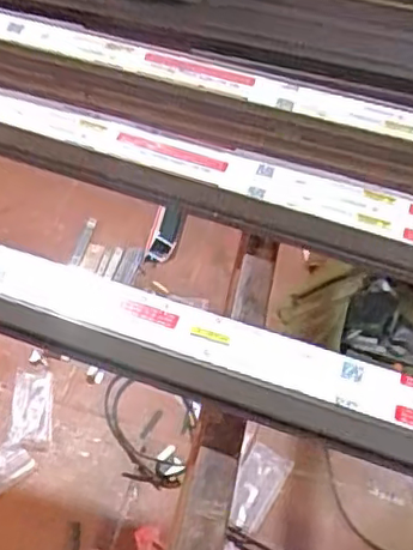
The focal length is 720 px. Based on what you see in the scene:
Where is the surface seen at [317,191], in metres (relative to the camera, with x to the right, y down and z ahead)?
(0.108, -0.082, 0.745)

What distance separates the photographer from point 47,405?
1486 mm

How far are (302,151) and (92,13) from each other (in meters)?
0.303

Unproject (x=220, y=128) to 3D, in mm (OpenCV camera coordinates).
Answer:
(13, -149, 762)

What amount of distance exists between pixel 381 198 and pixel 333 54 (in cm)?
20.1

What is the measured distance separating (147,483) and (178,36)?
35.29 inches

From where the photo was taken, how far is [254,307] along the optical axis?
0.701 m

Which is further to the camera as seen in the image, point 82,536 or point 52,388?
point 52,388

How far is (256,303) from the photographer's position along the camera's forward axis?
27.61 inches

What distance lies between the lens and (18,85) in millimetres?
770

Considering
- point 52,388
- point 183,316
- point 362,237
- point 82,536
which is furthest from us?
point 52,388

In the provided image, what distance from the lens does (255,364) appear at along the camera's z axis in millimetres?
587

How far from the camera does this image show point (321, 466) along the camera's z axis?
5.042ft

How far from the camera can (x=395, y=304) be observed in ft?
5.627

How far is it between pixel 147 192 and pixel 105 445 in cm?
83.6

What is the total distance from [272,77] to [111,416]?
3.032 feet

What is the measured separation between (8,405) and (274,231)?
0.940m

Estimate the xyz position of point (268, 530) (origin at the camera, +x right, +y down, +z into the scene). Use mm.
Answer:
(122, 504, 1405)

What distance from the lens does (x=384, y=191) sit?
29.83 inches

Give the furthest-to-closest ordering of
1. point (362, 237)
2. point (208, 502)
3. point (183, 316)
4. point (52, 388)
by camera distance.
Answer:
point (52, 388)
point (362, 237)
point (183, 316)
point (208, 502)

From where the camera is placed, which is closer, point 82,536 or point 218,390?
point 218,390

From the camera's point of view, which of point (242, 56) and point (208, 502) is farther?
point (242, 56)

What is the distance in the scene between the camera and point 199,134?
30.31 inches
